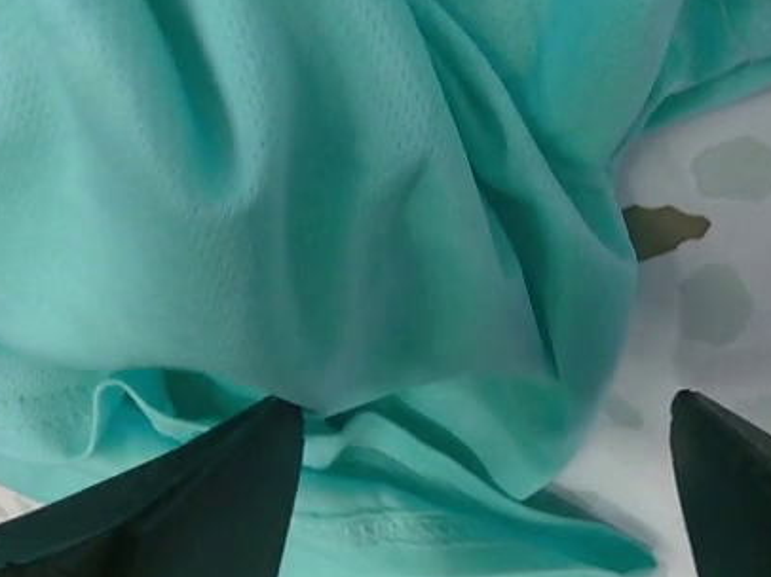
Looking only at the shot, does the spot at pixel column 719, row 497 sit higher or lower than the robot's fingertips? lower
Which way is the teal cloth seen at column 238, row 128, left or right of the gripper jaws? left
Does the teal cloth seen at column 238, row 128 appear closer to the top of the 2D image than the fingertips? yes
